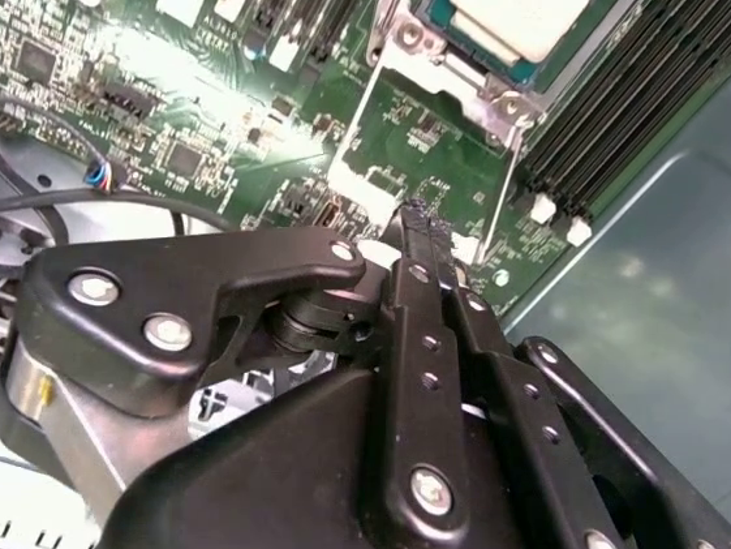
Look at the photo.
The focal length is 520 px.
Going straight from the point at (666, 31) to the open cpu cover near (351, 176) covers 5.0 inches.
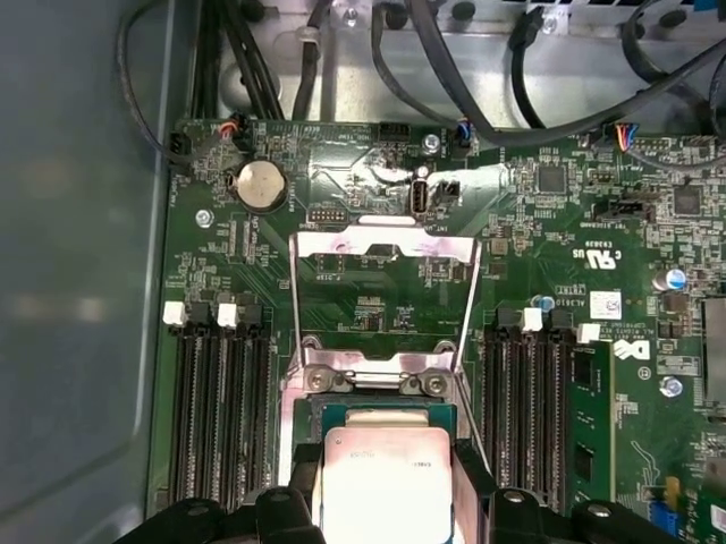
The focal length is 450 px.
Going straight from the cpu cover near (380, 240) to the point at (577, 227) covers 3.9 inches.
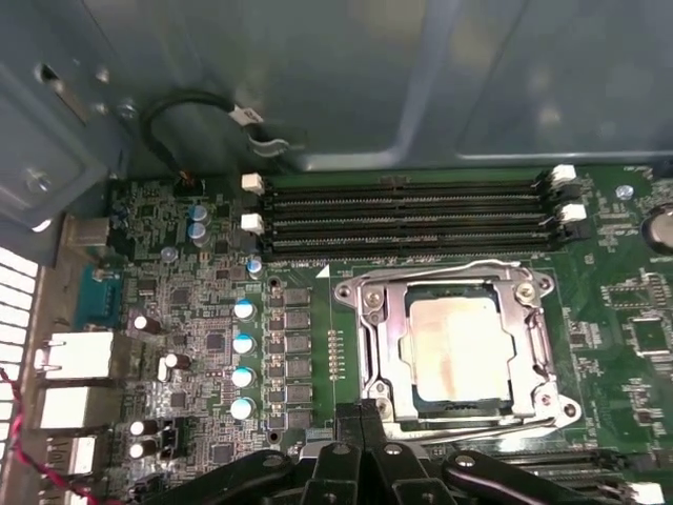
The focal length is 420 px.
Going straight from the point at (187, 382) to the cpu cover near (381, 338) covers 3.4 inches.
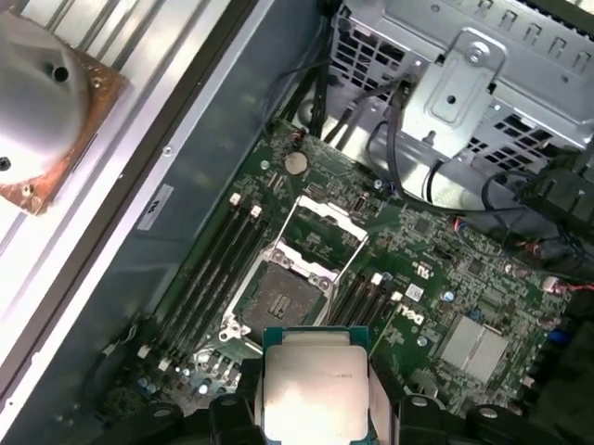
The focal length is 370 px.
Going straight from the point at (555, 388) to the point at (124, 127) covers 17.0 inches.
